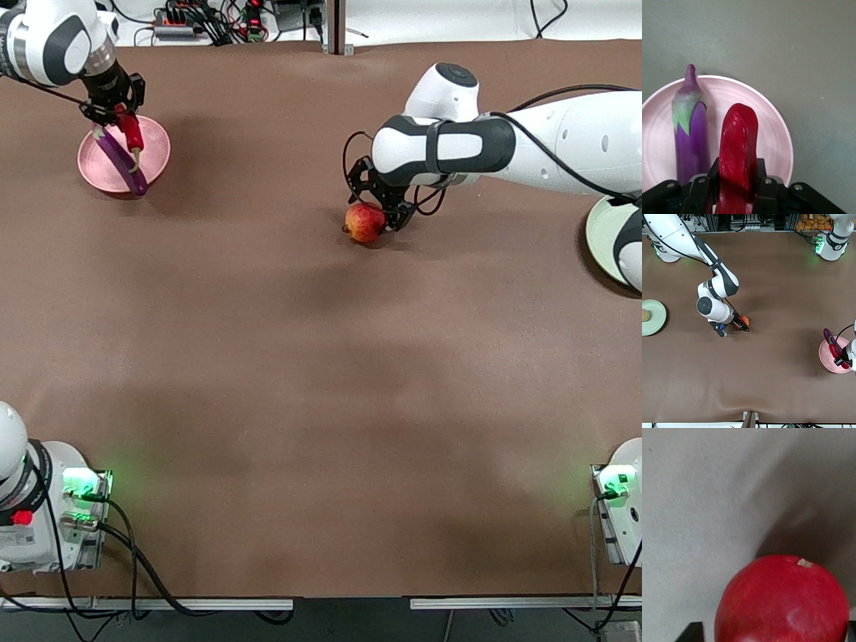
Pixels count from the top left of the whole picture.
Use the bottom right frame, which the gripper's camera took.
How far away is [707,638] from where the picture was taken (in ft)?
0.740

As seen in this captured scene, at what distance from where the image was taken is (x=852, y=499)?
0.145 metres

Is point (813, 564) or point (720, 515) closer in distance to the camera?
point (813, 564)

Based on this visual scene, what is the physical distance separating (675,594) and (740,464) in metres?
0.114

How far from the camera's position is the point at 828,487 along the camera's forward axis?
0.478ft

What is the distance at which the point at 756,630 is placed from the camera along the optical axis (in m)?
0.124

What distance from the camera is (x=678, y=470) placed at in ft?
0.546

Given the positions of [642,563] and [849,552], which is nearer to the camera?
[849,552]

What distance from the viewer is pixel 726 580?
19.7 cm

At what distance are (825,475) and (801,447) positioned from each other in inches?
0.77

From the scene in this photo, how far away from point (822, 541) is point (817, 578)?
0.118 ft

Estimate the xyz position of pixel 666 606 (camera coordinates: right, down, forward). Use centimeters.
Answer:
(-6.2, 5.5, 22.4)

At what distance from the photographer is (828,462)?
0.460 ft

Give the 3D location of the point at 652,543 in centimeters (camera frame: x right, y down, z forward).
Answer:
(-6.4, 0.6, 19.8)

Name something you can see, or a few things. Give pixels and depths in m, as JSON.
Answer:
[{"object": "apple", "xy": [782, 624], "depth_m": 0.121}]

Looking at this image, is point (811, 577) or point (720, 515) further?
point (720, 515)

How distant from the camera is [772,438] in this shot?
0.143m

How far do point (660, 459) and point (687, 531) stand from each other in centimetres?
4.7
